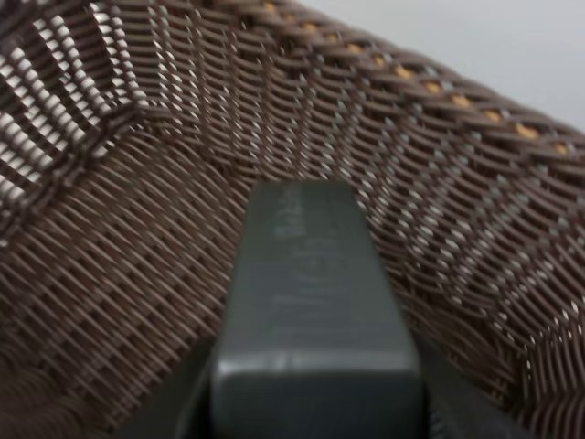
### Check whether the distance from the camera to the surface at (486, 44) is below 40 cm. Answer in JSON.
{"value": true}

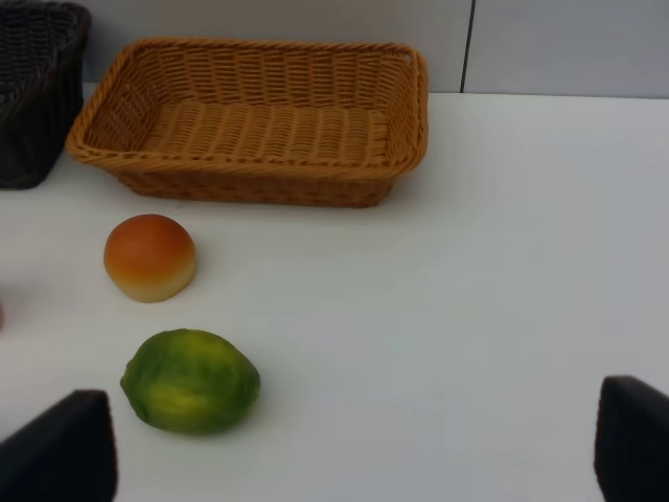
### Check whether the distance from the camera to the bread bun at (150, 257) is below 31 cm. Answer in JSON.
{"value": false}

